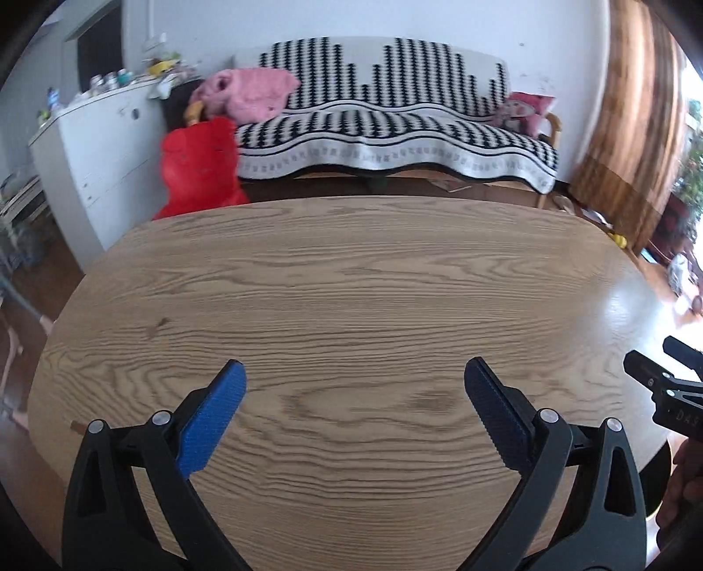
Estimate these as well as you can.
(1) At what distance from the camera does the spot at pixel [410, 507] appear? Round it.
Solution: 6 inches.
(2) Which is closer: the spot at pixel [193, 396], the spot at pixel [147, 155]?
Solution: The spot at pixel [193, 396].
(3) depth of the spot at pixel [248, 381]
Round it.
Solution: 9 inches.
(4) Of the two, the spot at pixel [179, 328] and the spot at pixel [557, 421], which one is farther back?
Solution: The spot at pixel [179, 328].
(5) Distance of the spot at pixel [147, 155] relative to the spot at pixel [193, 396]? Round it.
Solution: 65 inches.
(6) Depth to the spot at pixel [487, 233], please. Round it.
Solution: 16 inches.
(7) What is the true 3D distance from the spot at pixel [487, 233] to the spot at pixel [179, 328]? Round it.
Solution: 18 inches.
